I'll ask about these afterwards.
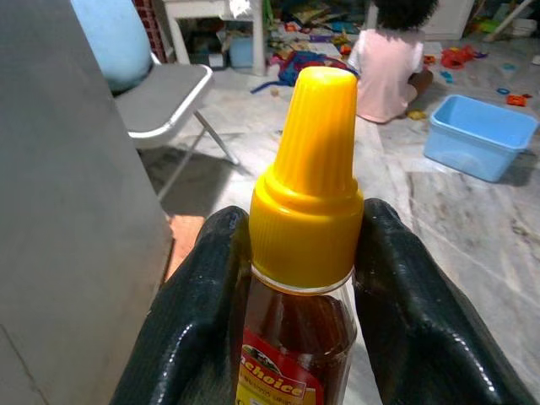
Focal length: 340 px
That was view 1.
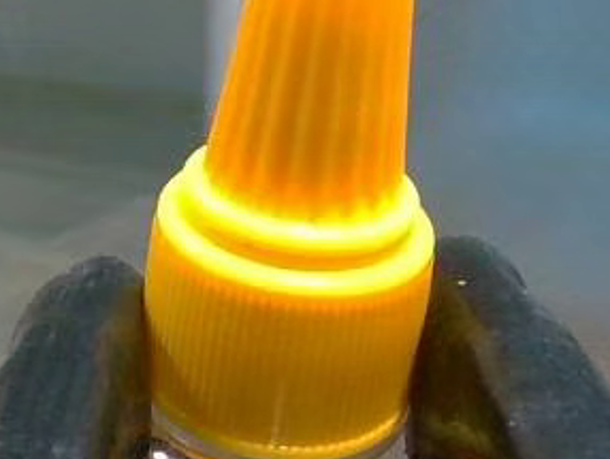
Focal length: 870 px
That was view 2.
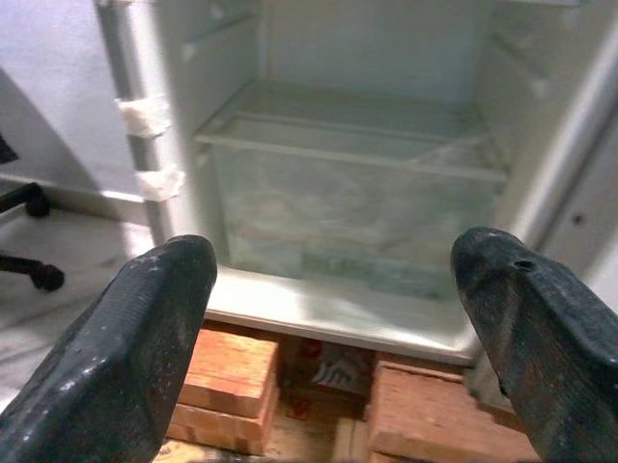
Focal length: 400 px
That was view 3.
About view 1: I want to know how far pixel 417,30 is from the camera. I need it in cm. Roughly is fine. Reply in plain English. The estimated depth of pixel 417,30 from the camera is 125cm.
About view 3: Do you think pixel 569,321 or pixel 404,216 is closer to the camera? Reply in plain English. Of pixel 569,321 and pixel 404,216, the shallower in depth is pixel 569,321.
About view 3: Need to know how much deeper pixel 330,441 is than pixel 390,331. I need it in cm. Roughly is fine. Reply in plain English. Pixel 330,441 is more remote from the camera than pixel 390,331 by 11cm.
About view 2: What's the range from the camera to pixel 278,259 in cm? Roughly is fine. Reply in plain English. The distance between the lens and pixel 278,259 is 7cm.
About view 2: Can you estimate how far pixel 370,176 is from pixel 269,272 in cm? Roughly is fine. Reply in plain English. Between pixel 269,272 and pixel 370,176, the distance is 1cm.
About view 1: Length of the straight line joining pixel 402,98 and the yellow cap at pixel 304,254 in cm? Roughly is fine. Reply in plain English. Straight-line distance, pixel 402,98 to the yellow cap at pixel 304,254: 148cm.
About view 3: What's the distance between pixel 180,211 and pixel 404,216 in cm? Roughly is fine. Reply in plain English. Taking depth into account, pixel 180,211 and pixel 404,216 are 29cm apart.
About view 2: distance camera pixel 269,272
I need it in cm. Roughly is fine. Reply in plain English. The range from the camera to pixel 269,272 is 7cm.
